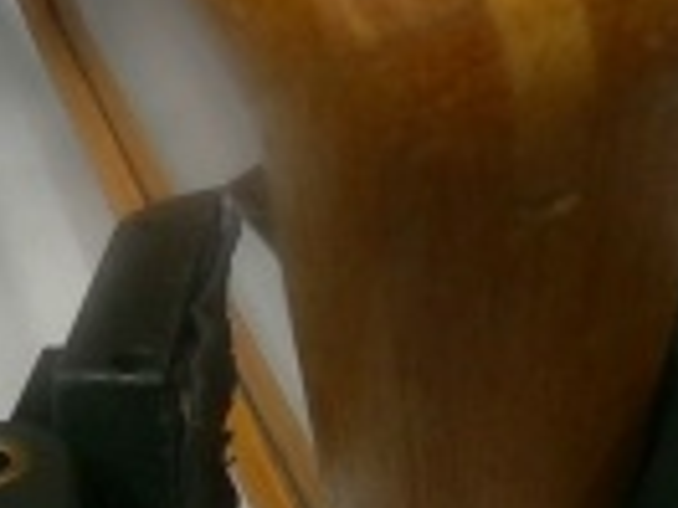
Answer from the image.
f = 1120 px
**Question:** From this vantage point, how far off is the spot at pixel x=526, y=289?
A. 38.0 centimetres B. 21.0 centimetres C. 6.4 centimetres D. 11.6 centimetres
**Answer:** C

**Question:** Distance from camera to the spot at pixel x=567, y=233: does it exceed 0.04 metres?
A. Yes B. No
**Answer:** A

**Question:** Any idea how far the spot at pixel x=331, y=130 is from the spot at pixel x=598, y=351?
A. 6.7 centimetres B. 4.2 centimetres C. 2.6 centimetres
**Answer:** C

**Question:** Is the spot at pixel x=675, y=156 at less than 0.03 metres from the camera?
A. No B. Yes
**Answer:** A

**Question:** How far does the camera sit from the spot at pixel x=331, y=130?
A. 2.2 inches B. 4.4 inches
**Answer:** A

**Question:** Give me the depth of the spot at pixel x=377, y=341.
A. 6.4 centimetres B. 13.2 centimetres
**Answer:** A

